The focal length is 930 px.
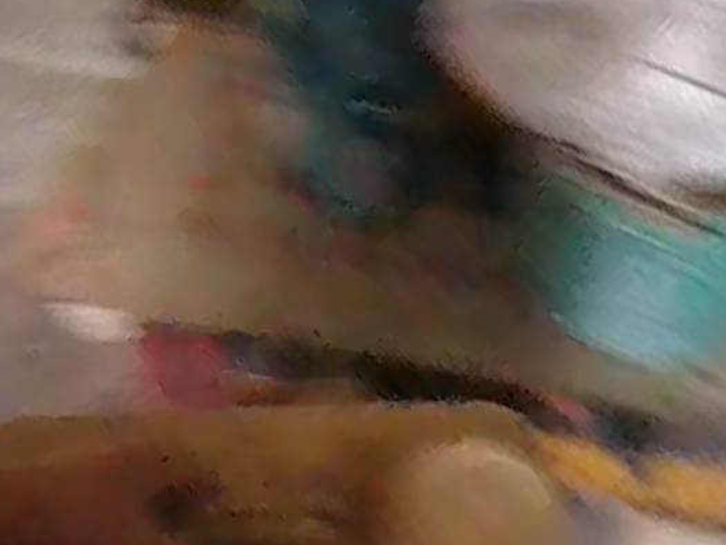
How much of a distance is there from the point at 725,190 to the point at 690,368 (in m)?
0.262

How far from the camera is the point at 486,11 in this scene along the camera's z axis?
80.7 cm

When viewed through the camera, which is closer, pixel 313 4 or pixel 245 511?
pixel 245 511

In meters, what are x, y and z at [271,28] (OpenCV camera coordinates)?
(-0.104, -0.278, 1.030)

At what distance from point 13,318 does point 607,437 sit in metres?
1.021

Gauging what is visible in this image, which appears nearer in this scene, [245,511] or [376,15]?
[245,511]

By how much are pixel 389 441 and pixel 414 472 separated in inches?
0.98

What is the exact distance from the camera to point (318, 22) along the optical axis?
3.335 feet

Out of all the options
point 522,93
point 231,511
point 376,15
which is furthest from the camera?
point 376,15

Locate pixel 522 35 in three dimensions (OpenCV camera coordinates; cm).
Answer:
(13.7, -20.6, 79.3)

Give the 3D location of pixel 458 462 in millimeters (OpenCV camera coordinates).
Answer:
(45, 89, 449)

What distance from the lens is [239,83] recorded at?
1107mm

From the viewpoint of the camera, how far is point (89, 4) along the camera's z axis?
4.633ft

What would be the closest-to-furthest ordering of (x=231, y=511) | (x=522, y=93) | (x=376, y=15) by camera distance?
(x=231, y=511) < (x=522, y=93) < (x=376, y=15)

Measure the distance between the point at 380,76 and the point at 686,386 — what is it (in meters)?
0.480

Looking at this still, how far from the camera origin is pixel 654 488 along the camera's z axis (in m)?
1.267

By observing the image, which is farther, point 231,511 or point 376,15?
point 376,15

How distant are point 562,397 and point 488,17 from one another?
49.1 centimetres

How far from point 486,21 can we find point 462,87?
62mm

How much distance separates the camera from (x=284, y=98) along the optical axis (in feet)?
3.521

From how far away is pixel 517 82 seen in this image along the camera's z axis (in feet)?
2.604

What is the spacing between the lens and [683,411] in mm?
1052

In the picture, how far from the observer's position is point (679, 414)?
41.48 inches
